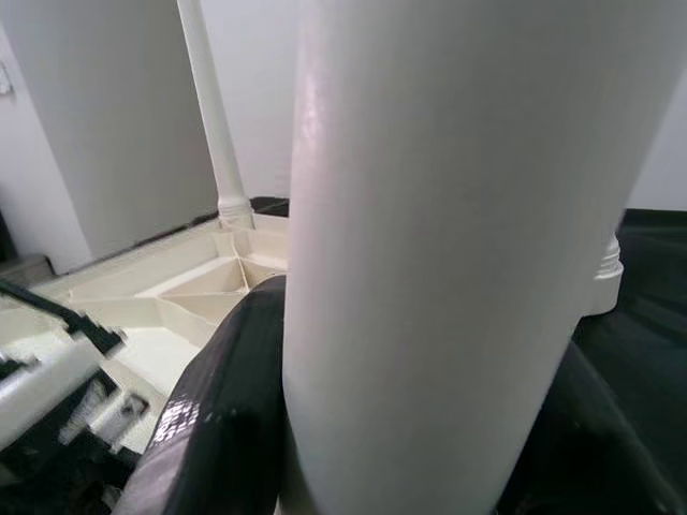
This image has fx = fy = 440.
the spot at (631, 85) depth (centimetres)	4.4
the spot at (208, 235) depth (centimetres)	47.3
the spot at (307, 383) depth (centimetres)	5.4
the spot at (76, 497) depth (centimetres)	15.5
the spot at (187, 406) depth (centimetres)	5.6
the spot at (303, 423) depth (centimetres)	5.6
